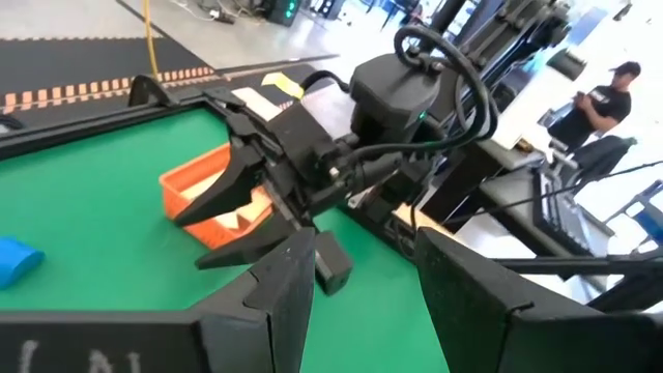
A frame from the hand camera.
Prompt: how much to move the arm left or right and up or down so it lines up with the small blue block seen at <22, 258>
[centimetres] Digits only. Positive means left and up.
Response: (+26.4, -9.0)

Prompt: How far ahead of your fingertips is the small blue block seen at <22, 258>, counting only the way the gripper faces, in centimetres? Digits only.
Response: 13.7

